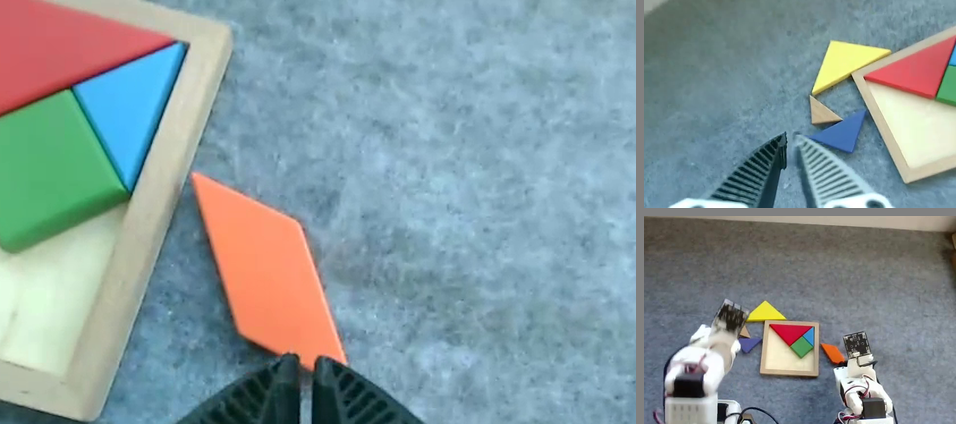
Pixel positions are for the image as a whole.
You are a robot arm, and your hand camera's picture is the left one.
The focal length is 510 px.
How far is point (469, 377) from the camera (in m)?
0.15
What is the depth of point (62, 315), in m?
0.14
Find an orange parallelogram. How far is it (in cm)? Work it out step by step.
Location: (267, 268)
Endpoints: (222, 284), (311, 253)
Span in the image = √((311 − 222)² + (284 − 253)²) = 94 px
Physical span ≈ 2.5 cm
Distance from the camera = focal length × physical span / span in the image = 510 × 2.5 / 94 = 13.6 cm
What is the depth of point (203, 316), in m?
0.14
